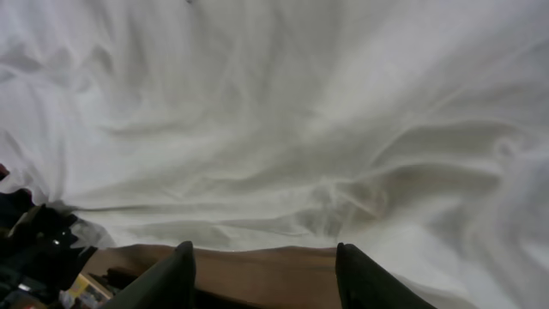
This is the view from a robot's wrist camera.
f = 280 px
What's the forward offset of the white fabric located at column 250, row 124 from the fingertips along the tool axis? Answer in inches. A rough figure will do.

2 in

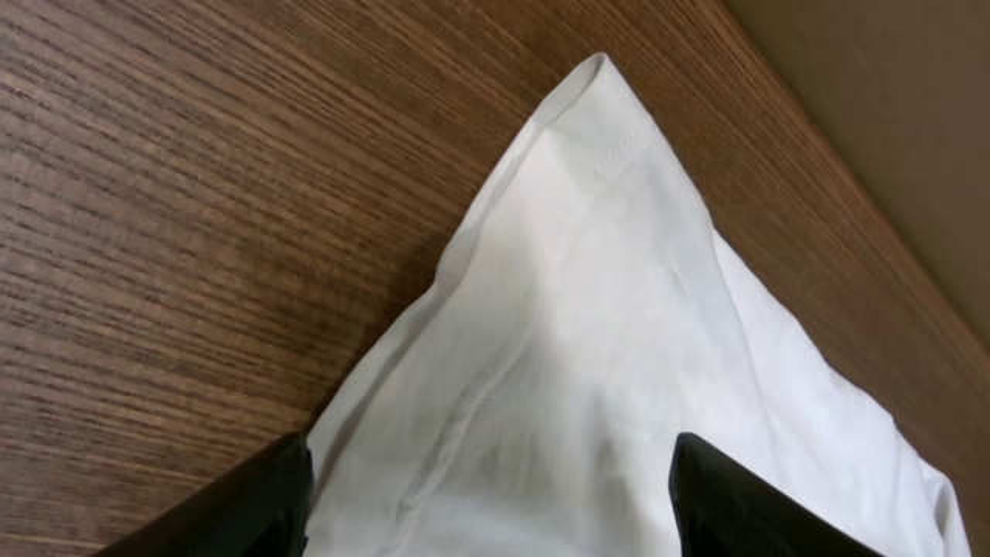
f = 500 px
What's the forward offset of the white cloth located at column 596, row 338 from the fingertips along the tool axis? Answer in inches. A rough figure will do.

2 in

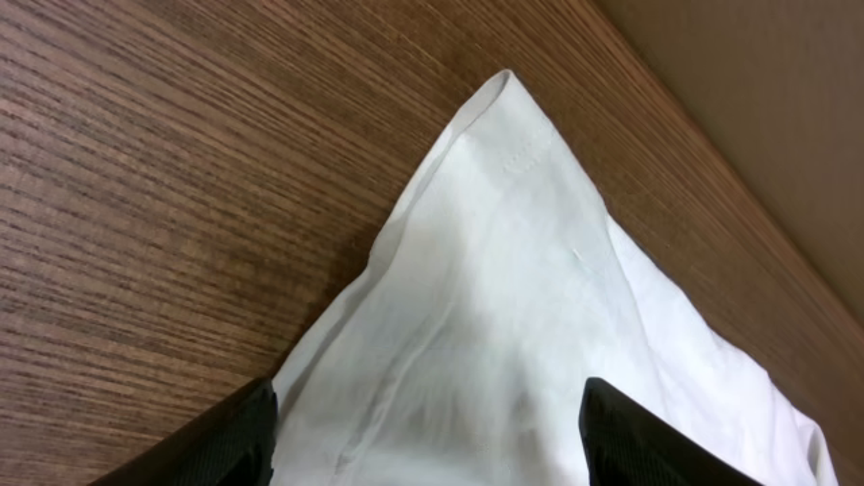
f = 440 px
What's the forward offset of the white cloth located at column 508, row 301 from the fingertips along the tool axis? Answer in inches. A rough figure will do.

2 in

